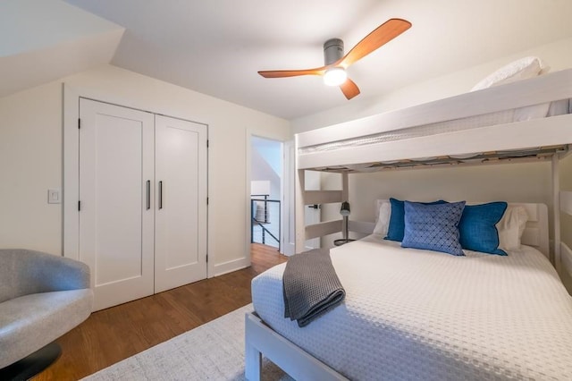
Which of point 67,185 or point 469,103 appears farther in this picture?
point 67,185

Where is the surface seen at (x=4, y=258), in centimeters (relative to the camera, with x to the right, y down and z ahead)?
(-193, 47, 153)

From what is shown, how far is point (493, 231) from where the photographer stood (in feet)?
5.47

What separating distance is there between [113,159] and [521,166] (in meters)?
3.75

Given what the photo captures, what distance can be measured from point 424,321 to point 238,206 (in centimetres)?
259

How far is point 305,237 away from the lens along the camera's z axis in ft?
6.89

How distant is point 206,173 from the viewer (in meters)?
2.76

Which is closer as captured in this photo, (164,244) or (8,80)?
(8,80)

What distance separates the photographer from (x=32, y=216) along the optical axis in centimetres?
173

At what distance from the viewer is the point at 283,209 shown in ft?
12.3

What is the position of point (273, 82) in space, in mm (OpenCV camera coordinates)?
(-133, -1189, 2461)

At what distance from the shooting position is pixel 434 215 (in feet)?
5.87

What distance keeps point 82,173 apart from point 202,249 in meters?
1.40

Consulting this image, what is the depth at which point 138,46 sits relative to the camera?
6.02 ft

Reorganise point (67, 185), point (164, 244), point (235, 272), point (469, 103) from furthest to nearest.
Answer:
point (235, 272), point (164, 244), point (67, 185), point (469, 103)

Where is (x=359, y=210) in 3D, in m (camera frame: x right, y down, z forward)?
(0.99, 0.27, 3.00)

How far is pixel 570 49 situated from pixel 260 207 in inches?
196

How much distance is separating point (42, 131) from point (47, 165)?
28 cm

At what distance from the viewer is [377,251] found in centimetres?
168

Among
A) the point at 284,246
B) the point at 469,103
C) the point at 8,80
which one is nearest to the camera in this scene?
the point at 469,103

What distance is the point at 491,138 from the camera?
1170mm

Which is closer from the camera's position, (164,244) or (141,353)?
(141,353)

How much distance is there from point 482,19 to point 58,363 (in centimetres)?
362
